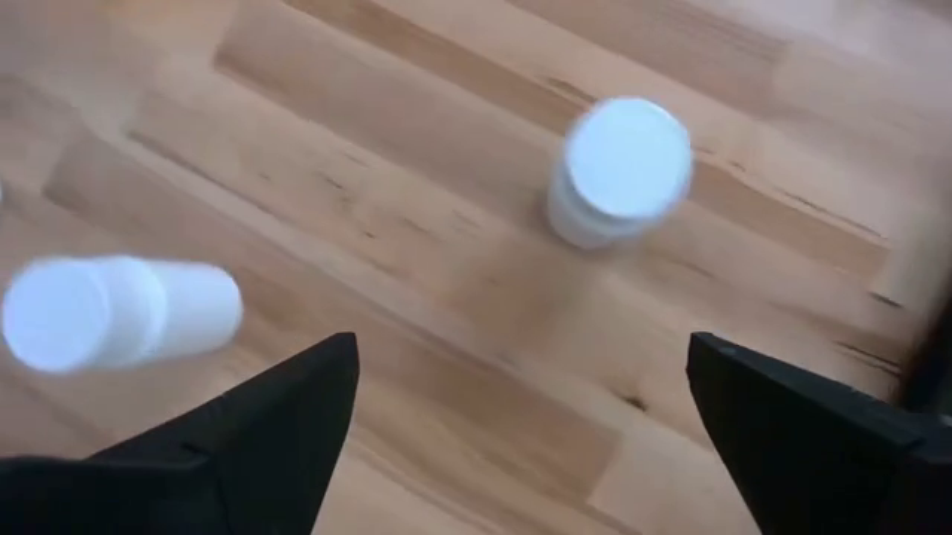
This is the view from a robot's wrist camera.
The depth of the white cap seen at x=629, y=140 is 13.7 centimetres.
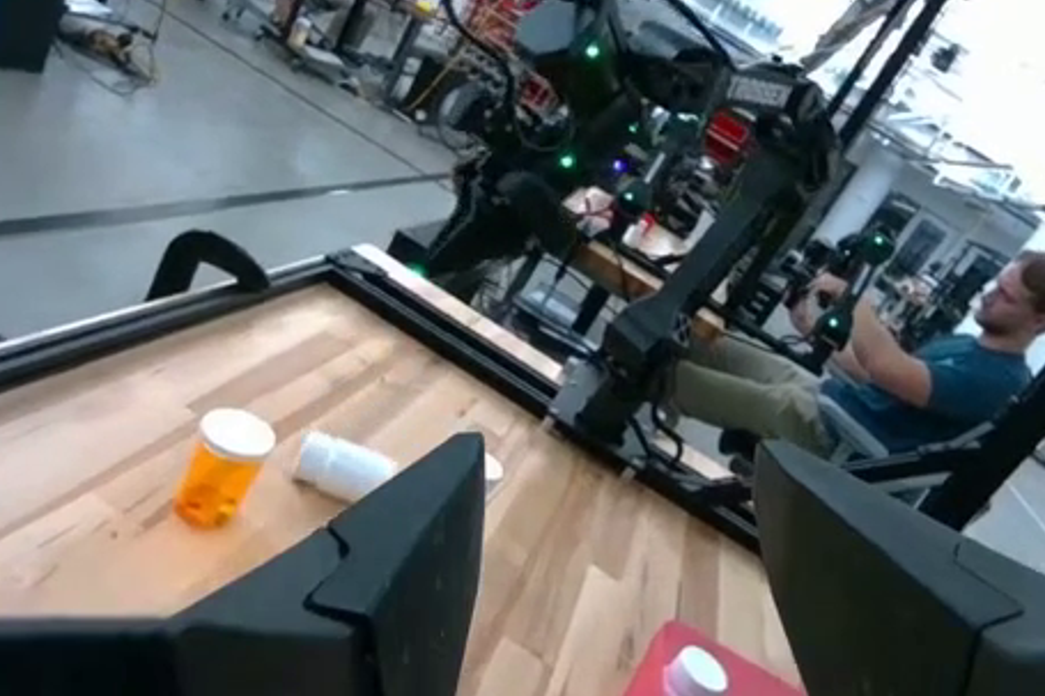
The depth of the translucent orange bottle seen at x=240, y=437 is 45.9 centimetres.
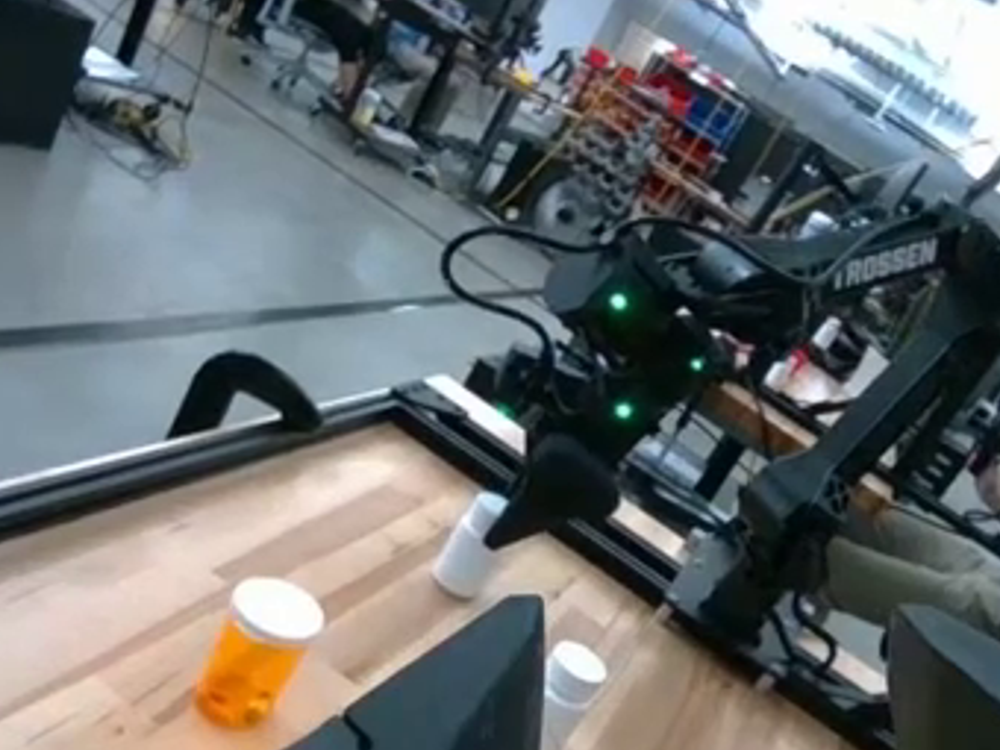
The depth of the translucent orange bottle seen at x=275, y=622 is 46.1 centimetres.
